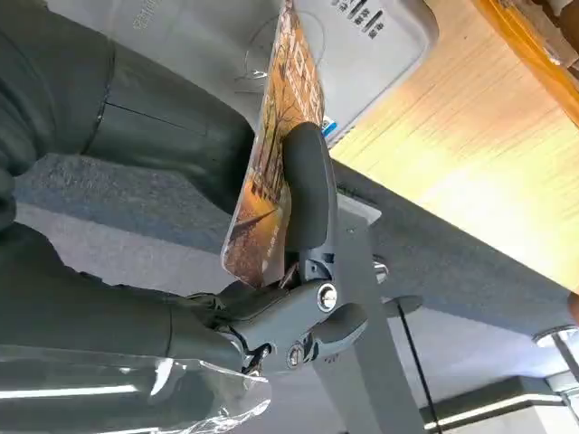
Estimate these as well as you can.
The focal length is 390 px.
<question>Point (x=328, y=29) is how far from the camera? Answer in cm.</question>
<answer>14.0 cm</answer>
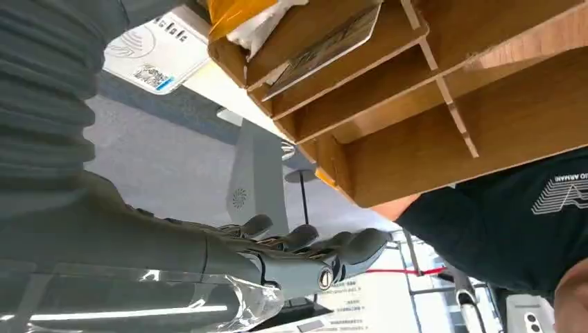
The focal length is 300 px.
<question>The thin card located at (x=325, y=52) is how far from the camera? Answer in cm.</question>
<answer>13.6 cm</answer>
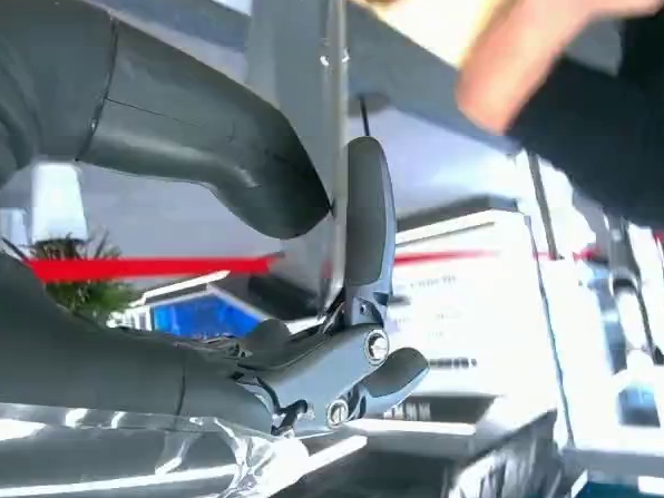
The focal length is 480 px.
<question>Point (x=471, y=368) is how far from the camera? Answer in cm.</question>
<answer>528.1 cm</answer>
